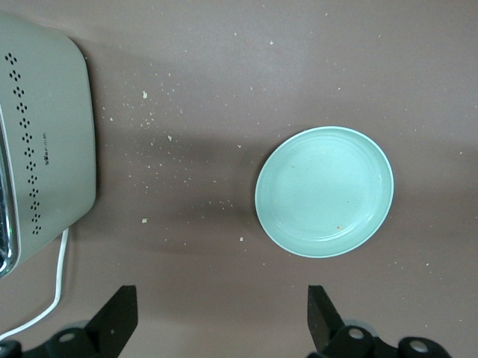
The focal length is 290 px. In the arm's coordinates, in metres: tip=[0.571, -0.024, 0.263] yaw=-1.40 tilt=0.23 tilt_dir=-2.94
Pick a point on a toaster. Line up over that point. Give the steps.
Toaster: pixel (45, 148)
Going straight down, the gripper lands at: (232, 167)
Offset right in the image ~ -0.181 m
Offset up in the image ~ 0.058 m
Image right, in the arm's axes = (cos(yaw), sin(yaw)) = (cos(-1.40), sin(-1.40)) = (0.170, -0.985)
Image up, in the arm's axes = (-sin(yaw), cos(yaw)) = (0.985, 0.170)
Move = offset right * image right + offset up * image up = -0.181 * (0.170, -0.985) + 0.058 * (0.985, 0.170) = (0.026, 0.188) m
Goal = tip + move = (0.571, -0.024) + (0.026, 0.188) = (0.597, 0.164) m
Length of the move = sqrt(0.026**2 + 0.188**2) = 0.190 m
Lined up before the move (within 0.02 m)? 0.190 >= 0.02, so no
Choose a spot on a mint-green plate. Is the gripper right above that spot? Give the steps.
Mint-green plate: pixel (325, 189)
Going straight down, the gripper lands at: (232, 167)
Offset right in the image ~ 0.137 m
Offset up in the image ~ -0.037 m
Image right, in the arm's axes = (cos(yaw), sin(yaw)) = (cos(-1.40), sin(-1.40)) = (0.170, -0.985)
Image up, in the arm's axes = (-sin(yaw), cos(yaw)) = (0.985, 0.170)
Move = offset right * image right + offset up * image up = 0.137 * (0.170, -0.985) + (-0.037) * (0.985, 0.170) = (-0.013, -0.141) m
Goal = tip + move = (0.571, -0.024) + (-0.013, -0.141) = (0.558, -0.165) m
Length of the move = sqrt((-0.013)**2 + (-0.141)**2) = 0.142 m
Lined up (within 0.02 m)? 0.142 >= 0.02, so no
